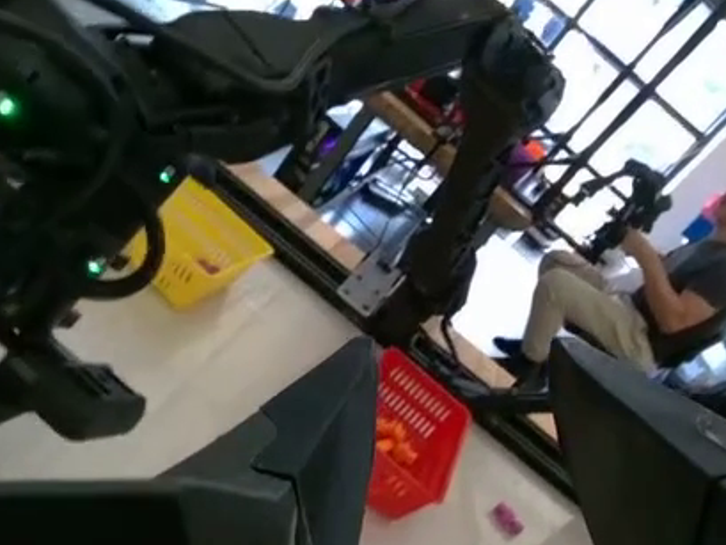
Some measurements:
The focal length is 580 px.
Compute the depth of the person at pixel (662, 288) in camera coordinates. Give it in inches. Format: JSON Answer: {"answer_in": 82}
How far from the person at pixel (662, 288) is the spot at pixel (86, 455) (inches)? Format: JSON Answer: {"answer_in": 84}
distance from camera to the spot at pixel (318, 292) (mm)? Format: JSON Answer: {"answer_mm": 716}
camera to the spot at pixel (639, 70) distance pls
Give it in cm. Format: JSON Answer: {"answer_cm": 370}
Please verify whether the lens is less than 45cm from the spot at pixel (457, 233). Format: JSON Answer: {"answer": false}
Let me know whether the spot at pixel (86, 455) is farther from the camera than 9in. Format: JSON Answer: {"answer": true}
